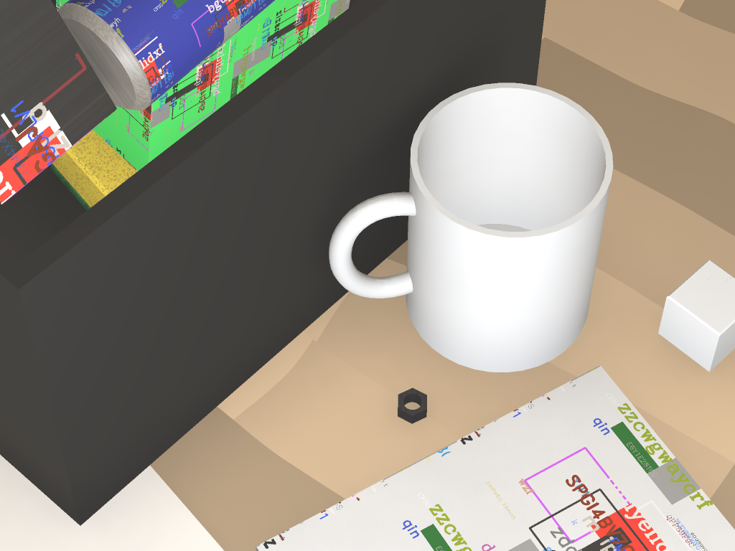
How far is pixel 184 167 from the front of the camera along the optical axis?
2.181ft

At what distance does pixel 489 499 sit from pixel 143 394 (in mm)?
151

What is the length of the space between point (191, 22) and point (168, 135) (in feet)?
0.316

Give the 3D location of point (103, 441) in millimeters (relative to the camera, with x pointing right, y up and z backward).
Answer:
(-108, -68, -737)

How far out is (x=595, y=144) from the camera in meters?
0.774

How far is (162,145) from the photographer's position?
81.4 cm

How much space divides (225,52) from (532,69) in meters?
0.151

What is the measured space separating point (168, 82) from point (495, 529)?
0.228 meters

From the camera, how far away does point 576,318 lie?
0.807m

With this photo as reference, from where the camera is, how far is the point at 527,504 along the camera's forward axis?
75.8 cm

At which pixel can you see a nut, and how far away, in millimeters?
[412, 397], 801 millimeters

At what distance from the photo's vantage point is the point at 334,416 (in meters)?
0.800

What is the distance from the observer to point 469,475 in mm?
767

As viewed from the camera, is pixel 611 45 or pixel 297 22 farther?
pixel 611 45

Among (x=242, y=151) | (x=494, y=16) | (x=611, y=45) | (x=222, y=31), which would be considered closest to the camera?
(x=242, y=151)

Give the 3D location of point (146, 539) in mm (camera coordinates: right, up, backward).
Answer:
(-93, -111, -760)

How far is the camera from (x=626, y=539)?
74.9cm
